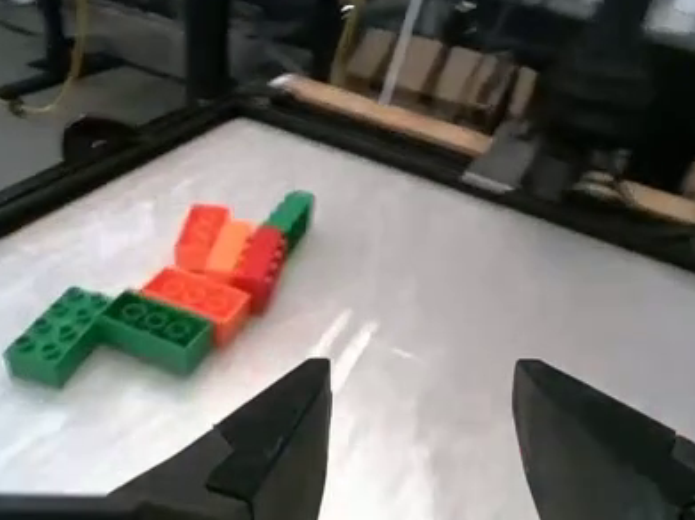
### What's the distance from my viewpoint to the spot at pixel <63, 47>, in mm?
The depth is 2976 mm.

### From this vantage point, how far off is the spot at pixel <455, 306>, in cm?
About 44.7 cm from the camera.

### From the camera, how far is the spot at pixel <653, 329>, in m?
Estimated at 0.462 m.

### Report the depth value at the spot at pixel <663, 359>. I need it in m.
0.431 m.

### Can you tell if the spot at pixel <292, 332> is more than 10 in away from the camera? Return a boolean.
True

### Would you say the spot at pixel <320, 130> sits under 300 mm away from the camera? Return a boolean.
False

